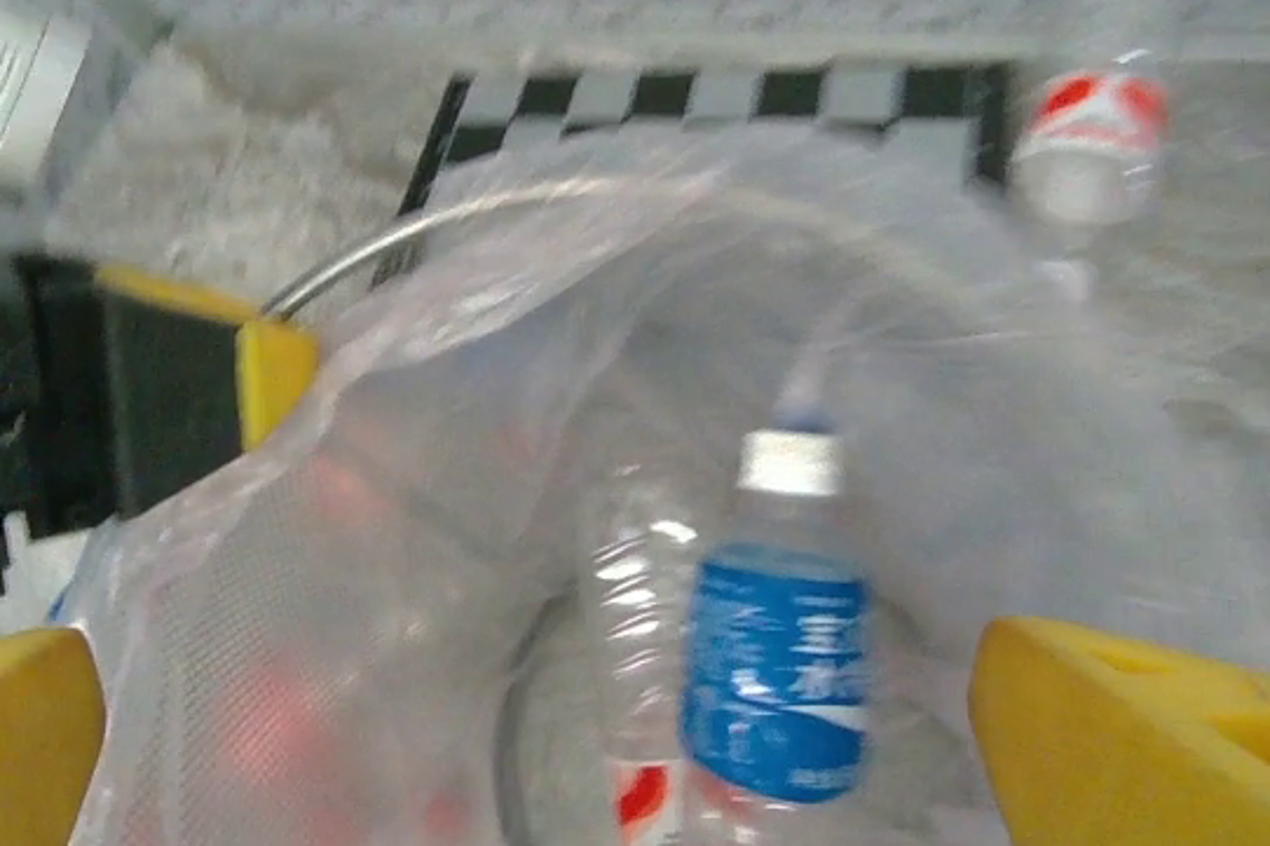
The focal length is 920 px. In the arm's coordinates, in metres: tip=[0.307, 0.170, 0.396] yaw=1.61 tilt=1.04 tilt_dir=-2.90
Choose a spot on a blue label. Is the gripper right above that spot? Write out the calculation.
Blue label: pixel (776, 659)
Where the gripper would land: (782, 818)
Gap right in the image ≈ 0.007 m
Gap up in the image ≈ 0.043 m
Image right, in the arm's axes = (cos(yaw), sin(yaw)) = (cos(1.61), sin(1.61)) = (-0.039, 0.999)
Image up, in the arm's axes = (-sin(yaw), cos(yaw)) = (-0.999, -0.039)
Move = gap right · image right + gap up · image up = 0.007 · (-0.039, 0.999) + 0.043 · (-0.999, -0.039) = (-0.043, 0.005) m
Target = tip + move = (0.307, 0.170) + (-0.043, 0.005) = (0.264, 0.175) m
Length of the move = √((-0.043)² + 0.005²) = 0.043 m
Lined up (within 0.02 m)? 0.043 ≥ 0.02, so no
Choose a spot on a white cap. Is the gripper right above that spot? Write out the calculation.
White cap: pixel (797, 462)
Where the gripper would land: (782, 818)
Gap right in the image ≈ 0.024 m
Gap up in the image ≈ 0.103 m
Image right, in the arm's axes = (cos(yaw), sin(yaw)) = (cos(1.61), sin(1.61)) = (-0.039, 0.999)
Image up, in the arm's axes = (-sin(yaw), cos(yaw)) = (-0.999, -0.039)
Move = gap right · image right + gap up · image up = 0.024 · (-0.039, 0.999) + 0.103 · (-0.999, -0.039) = (-0.104, 0.020) m
Target = tip + move = (0.307, 0.170) + (-0.104, 0.020) = (0.203, 0.190) m
Length of the move = √((-0.104)² + 0.020²) = 0.106 m
Lined up (within 0.02 m)? 0.106 ≥ 0.02, so no
